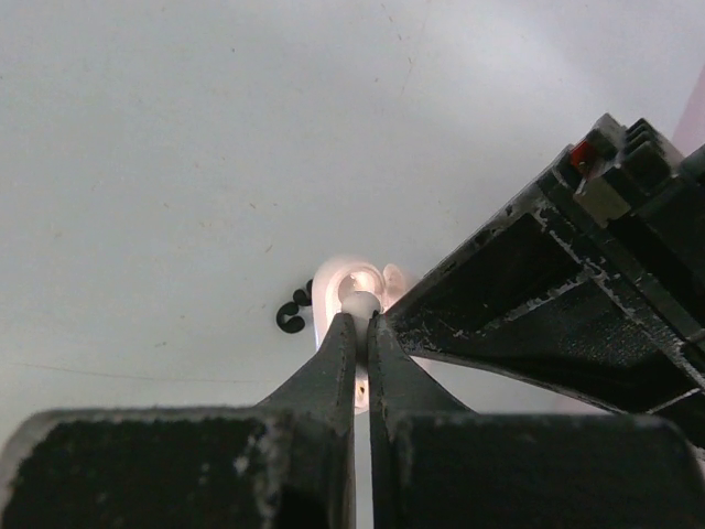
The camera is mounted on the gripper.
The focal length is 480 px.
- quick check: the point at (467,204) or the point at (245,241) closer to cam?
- the point at (245,241)
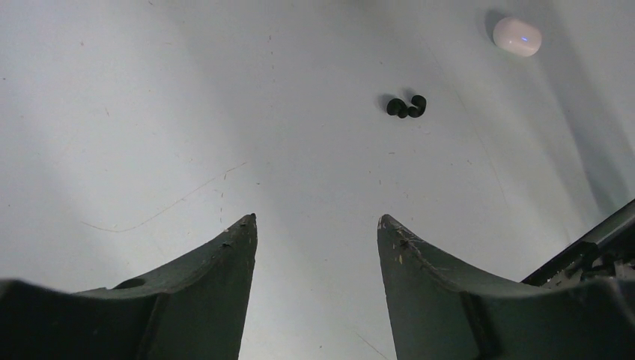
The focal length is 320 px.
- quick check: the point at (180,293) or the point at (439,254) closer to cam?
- the point at (180,293)
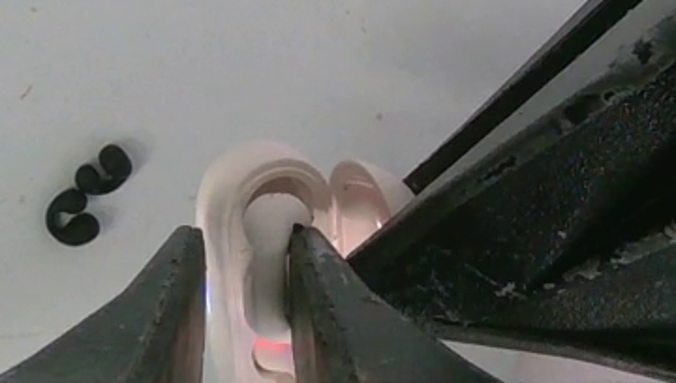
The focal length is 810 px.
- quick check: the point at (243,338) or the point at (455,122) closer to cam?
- the point at (243,338)
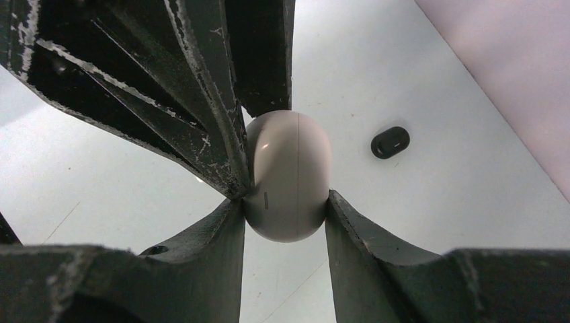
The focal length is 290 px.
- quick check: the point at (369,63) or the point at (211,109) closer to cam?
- the point at (211,109)
